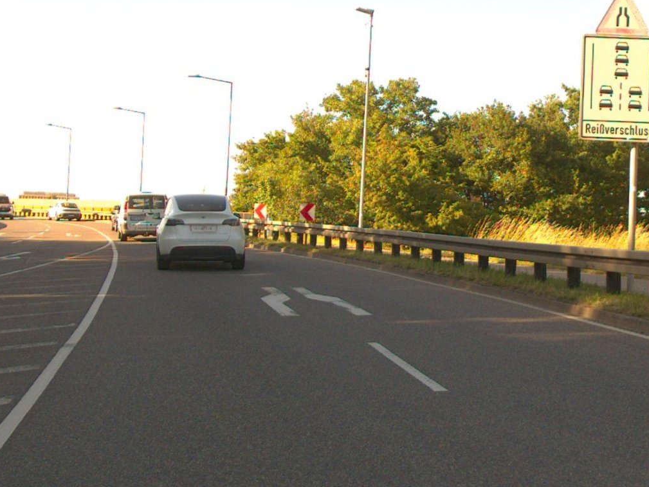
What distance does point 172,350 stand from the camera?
1084 cm

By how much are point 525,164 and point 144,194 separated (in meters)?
24.8

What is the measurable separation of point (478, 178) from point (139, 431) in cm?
5086

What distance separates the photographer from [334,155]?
58645 mm

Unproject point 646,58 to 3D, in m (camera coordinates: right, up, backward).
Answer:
(5.12, 2.80, -16.27)

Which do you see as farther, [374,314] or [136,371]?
[374,314]

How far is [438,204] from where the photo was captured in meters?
50.0

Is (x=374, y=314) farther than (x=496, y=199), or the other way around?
(x=496, y=199)

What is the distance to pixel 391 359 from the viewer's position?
1012 cm

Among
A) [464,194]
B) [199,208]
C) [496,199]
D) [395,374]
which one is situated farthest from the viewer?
[496,199]

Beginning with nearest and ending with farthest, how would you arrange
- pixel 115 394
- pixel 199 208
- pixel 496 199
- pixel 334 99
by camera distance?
pixel 115 394, pixel 199 208, pixel 334 99, pixel 496 199

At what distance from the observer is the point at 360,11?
3771 cm

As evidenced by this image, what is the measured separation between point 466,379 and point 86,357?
384 centimetres

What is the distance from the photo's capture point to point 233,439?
6.81m

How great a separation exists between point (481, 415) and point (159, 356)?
4023 millimetres

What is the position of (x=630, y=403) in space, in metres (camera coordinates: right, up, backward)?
(2.33, -1.16, -7.91)

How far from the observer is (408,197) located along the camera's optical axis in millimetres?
50905

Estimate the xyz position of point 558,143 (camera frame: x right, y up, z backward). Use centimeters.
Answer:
(1365, 553, -6000)

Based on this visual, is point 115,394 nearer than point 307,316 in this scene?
Yes

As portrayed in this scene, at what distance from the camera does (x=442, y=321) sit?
44.0ft

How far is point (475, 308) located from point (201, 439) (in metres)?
8.92

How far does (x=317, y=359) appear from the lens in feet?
33.0

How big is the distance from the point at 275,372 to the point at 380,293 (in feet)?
28.7
